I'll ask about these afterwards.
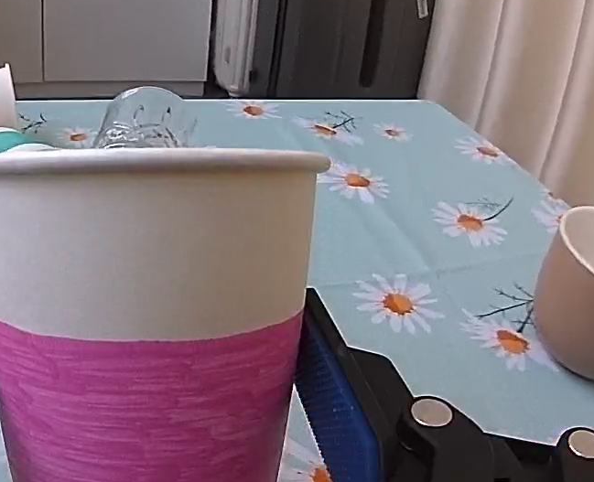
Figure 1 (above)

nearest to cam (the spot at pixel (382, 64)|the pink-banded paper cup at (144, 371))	the pink-banded paper cup at (144, 371)
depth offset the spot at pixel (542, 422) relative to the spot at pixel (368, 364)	171 millimetres
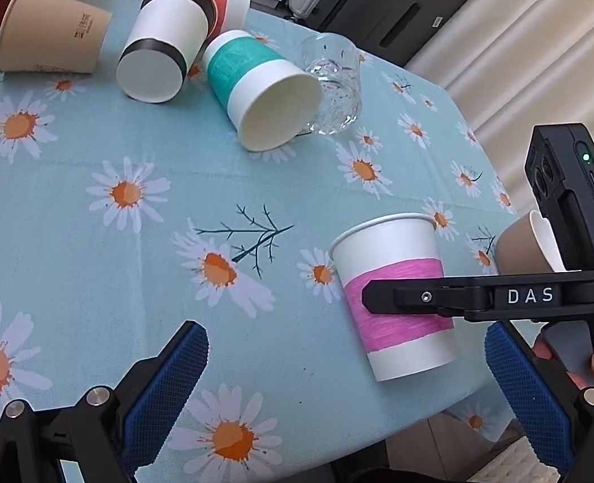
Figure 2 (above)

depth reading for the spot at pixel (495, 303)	126 millimetres
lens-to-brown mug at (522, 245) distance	323 millimetres
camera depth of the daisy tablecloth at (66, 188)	178 millimetres
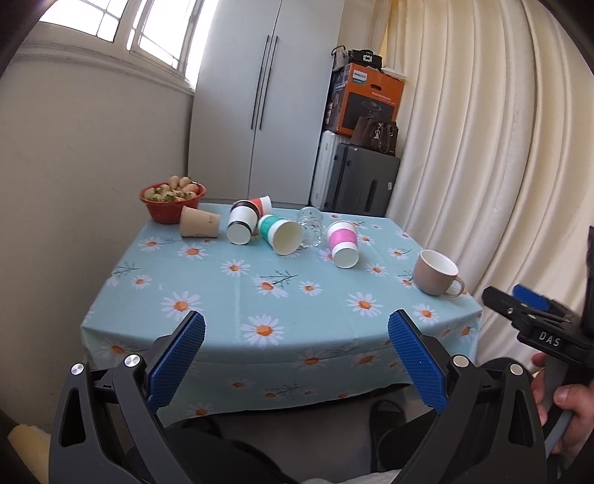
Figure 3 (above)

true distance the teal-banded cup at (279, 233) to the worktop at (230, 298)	172 millimetres
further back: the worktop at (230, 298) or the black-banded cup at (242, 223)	the black-banded cup
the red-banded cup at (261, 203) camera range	565 millimetres
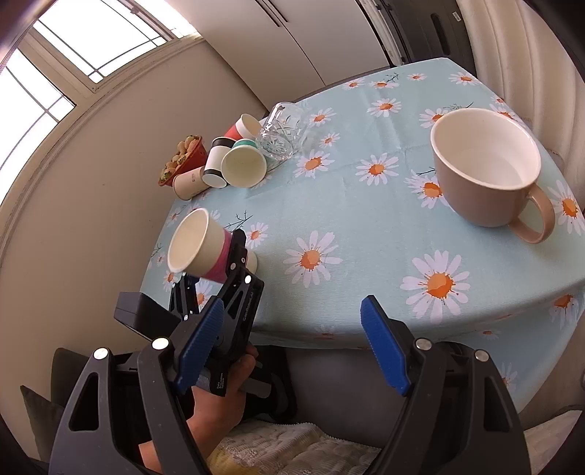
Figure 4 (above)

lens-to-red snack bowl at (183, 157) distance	518 millimetres
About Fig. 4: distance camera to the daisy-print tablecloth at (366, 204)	230 millimetres
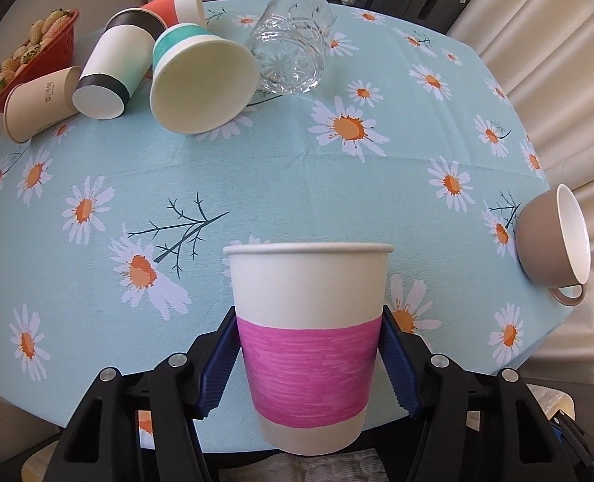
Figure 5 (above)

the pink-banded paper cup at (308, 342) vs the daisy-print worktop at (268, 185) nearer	the pink-banded paper cup
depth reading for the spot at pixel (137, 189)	155 millimetres
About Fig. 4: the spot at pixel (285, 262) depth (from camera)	254 millimetres
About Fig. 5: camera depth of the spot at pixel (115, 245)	143 millimetres
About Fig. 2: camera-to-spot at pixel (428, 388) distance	234 millimetres
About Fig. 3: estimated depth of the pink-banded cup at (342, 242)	464 millimetres
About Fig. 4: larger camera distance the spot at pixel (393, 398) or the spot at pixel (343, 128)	the spot at pixel (393, 398)
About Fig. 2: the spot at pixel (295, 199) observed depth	267 millimetres
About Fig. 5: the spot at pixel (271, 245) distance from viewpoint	78 millimetres
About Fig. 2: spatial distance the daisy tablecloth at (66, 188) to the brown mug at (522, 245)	417 millimetres
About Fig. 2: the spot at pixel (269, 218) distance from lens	245 millimetres
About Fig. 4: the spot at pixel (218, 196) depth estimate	433 millimetres
